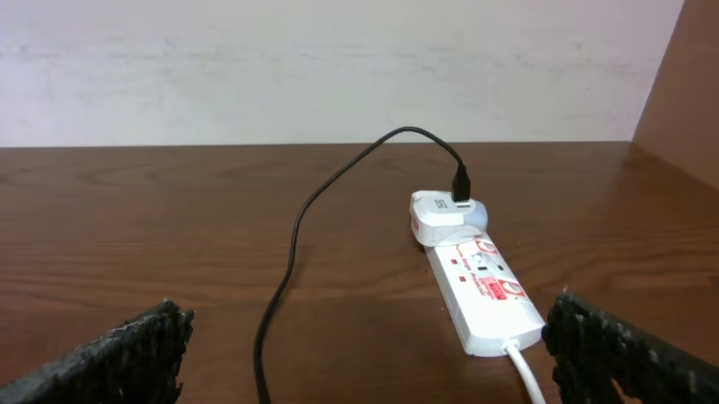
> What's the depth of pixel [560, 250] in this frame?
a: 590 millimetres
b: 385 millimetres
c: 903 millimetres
b
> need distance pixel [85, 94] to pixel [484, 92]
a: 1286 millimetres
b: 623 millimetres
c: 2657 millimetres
b
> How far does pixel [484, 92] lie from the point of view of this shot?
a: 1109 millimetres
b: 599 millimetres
b
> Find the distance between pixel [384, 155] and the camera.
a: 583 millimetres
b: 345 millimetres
a
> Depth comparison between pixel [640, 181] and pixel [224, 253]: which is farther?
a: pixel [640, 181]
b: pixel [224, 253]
a
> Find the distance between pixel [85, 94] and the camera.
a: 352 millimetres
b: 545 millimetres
b
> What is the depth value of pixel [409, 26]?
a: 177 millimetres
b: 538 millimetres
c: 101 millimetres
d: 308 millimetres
b
